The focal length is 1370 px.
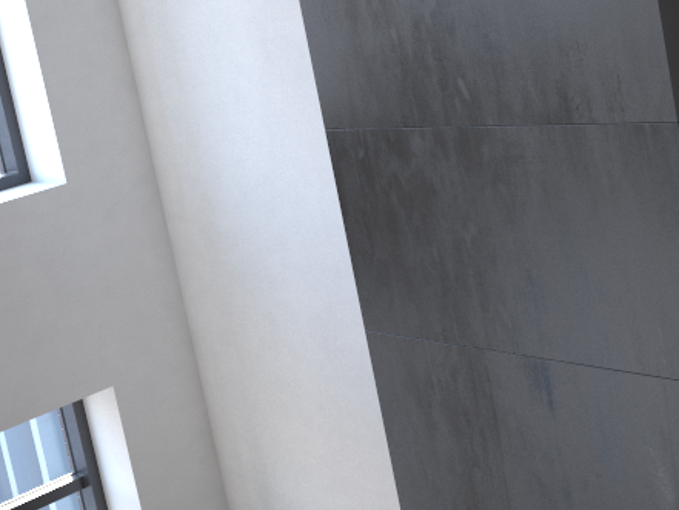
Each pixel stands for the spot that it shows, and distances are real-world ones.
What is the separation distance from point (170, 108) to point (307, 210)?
970 millimetres

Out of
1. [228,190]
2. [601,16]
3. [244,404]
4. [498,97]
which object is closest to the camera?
[601,16]

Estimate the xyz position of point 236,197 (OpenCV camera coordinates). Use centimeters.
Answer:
(-44, -25, 587)

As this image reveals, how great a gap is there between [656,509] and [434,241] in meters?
1.07

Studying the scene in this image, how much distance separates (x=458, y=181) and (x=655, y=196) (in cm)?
76

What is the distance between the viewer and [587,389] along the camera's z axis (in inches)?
162

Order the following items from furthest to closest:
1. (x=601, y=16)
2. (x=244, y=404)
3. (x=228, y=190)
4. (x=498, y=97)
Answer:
(x=244, y=404)
(x=228, y=190)
(x=498, y=97)
(x=601, y=16)

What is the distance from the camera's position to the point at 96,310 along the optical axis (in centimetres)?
618

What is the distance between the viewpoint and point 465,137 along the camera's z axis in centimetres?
419

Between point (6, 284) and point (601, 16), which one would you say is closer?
point (601, 16)

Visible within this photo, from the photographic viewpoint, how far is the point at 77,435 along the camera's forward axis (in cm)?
658

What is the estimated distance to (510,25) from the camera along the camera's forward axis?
3.90 m

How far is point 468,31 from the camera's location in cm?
404

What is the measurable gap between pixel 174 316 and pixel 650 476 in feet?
9.74

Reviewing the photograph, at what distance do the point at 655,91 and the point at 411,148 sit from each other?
3.35 ft

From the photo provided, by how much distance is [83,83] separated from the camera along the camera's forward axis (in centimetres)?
607

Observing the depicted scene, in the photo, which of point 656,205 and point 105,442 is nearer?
point 656,205

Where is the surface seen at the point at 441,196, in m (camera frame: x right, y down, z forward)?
(0.32, -0.19, 4.36)

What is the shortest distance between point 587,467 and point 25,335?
277 cm

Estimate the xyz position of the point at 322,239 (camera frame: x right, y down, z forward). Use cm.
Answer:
(-7, -6, 547)

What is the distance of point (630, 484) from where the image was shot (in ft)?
13.4

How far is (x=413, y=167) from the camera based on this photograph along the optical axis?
4418 mm
